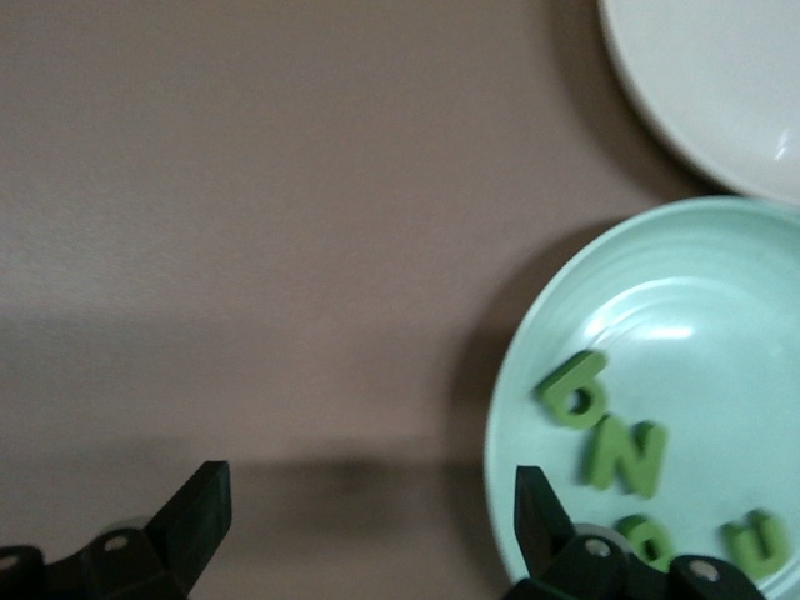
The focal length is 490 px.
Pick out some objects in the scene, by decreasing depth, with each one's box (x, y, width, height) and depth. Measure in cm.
1. white plate: [600, 0, 200, 206], 21.9 cm
2. light green plate: [485, 198, 315, 401], 21.3 cm
3. green letter: [721, 510, 70, 70], 21.1 cm
4. green letter: [536, 351, 70, 79], 20.5 cm
5. green letter: [585, 415, 83, 84], 20.4 cm

